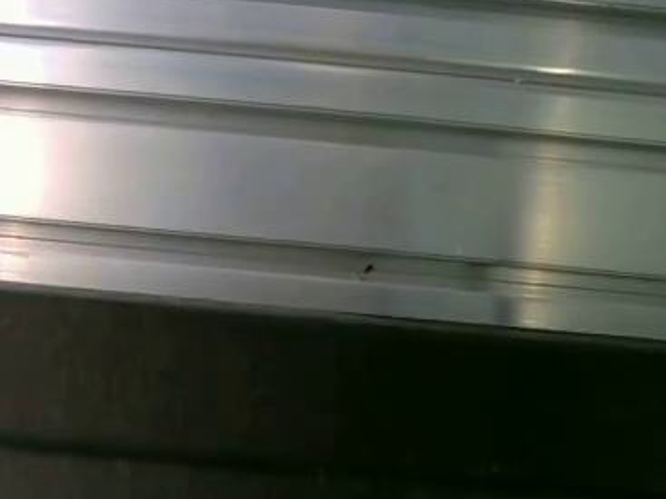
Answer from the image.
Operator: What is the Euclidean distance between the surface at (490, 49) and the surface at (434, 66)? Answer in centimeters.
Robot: 1.7 cm.
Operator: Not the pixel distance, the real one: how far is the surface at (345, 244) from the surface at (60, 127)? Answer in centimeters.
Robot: 9.3 cm.
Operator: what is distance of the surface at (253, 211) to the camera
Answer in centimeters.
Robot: 21.8 cm.
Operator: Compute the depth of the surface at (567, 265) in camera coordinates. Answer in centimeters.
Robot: 22.2 cm.
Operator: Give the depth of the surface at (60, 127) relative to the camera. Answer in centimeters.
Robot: 21.2 cm.
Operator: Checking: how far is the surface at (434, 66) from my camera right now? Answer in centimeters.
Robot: 22.1 cm.
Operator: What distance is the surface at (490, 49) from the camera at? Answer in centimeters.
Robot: 22.2 cm.
